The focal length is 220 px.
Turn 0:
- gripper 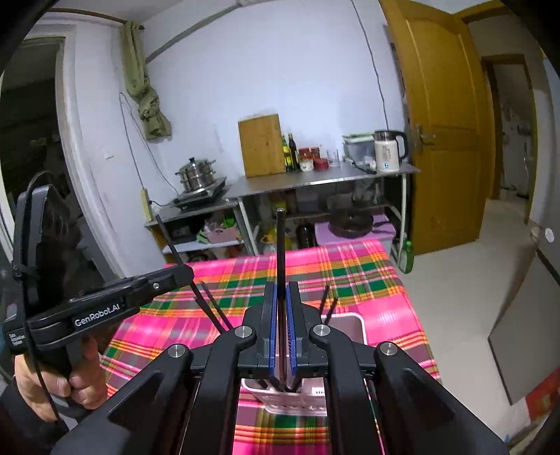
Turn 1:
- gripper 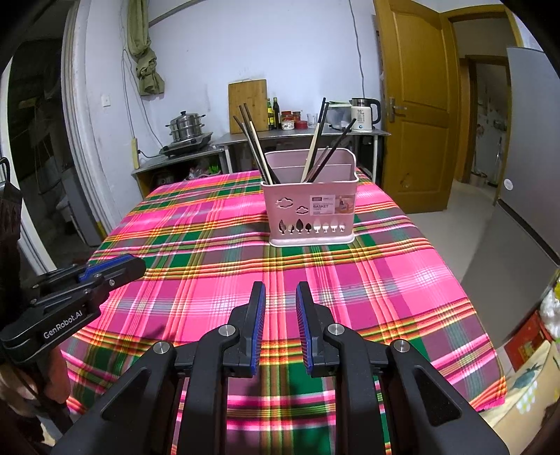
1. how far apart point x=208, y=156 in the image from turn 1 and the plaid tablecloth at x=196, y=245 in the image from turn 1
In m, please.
1.16 m
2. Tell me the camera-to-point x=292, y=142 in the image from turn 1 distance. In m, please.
1.60 m
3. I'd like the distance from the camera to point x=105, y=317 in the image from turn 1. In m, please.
0.25 m
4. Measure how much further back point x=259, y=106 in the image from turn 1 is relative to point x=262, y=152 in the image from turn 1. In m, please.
1.15 m
